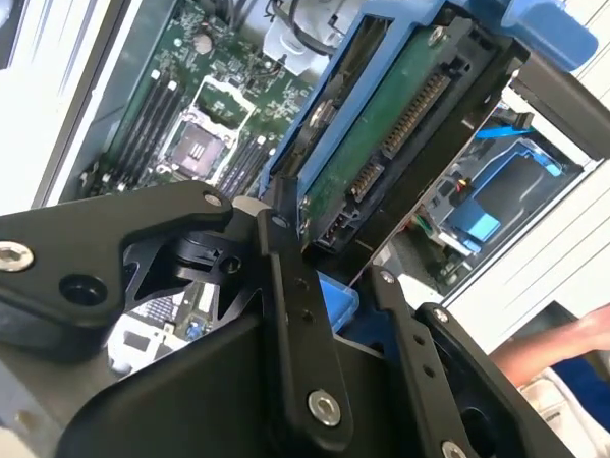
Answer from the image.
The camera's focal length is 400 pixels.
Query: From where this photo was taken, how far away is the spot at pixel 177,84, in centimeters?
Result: ~45.8 cm
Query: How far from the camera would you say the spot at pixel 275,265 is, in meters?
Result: ~0.091 m
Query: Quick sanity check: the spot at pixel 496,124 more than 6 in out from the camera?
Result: Yes
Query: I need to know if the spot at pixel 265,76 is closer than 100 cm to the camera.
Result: Yes
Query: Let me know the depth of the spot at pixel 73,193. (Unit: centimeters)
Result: ~45.5 cm
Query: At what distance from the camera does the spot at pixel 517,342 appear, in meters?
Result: ~0.930 m
